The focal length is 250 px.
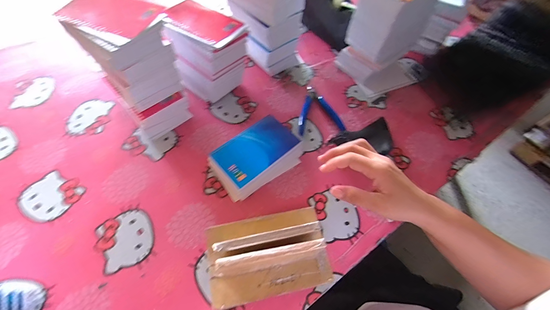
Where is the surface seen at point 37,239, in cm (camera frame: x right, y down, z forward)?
(-32.9, 11.8, 34.5)

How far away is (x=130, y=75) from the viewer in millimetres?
339

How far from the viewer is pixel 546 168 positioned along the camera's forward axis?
1.36m

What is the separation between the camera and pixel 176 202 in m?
0.38

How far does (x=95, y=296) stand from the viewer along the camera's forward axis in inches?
12.49

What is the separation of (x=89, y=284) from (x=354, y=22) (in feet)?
1.94

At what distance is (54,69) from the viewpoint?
51.0cm

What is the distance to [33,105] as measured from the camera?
1.516ft

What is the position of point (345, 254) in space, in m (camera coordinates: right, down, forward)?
(0.101, 0.142, 0.357)

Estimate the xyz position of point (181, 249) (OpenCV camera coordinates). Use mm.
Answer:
(-132, 132, 348)

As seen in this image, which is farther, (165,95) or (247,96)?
(247,96)

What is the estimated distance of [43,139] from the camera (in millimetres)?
426

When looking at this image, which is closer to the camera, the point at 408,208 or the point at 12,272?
the point at 408,208

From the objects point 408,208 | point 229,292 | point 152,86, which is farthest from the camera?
point 152,86

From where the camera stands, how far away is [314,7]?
577 millimetres

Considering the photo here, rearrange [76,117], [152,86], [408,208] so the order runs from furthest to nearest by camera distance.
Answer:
[76,117]
[152,86]
[408,208]

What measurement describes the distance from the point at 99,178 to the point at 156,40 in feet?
0.77

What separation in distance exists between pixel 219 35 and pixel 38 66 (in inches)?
16.20

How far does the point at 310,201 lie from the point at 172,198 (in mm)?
215

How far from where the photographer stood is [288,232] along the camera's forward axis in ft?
0.96

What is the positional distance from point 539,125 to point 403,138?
153.3 cm

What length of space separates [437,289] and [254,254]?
362 millimetres

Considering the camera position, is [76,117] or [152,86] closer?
[152,86]
